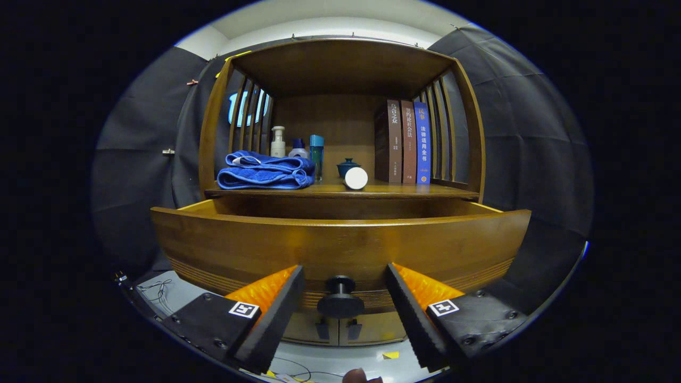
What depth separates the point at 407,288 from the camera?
0.097 m

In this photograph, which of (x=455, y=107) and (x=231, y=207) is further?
(x=455, y=107)

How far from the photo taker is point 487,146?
629 millimetres

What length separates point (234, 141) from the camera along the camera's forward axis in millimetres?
344

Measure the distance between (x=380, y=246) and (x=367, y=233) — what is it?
1.8 cm

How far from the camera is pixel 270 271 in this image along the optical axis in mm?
139

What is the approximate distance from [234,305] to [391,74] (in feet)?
1.990

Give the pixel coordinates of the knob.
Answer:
[340, 298]

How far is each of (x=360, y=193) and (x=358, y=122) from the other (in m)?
0.431

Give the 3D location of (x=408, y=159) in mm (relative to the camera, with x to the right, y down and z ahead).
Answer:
(170, -120, 433)

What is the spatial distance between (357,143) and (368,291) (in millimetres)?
541

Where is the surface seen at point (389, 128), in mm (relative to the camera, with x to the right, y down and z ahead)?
(119, -212, 416)

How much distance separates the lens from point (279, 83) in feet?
1.362

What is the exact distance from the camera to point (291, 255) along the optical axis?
137 mm

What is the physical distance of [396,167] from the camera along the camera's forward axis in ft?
1.445

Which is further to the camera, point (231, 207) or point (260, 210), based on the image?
point (260, 210)

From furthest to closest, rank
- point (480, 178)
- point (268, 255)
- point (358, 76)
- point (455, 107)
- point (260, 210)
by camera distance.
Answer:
1. point (455, 107)
2. point (358, 76)
3. point (260, 210)
4. point (480, 178)
5. point (268, 255)

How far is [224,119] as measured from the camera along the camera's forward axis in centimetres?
79.1

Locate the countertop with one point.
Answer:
(415, 186)
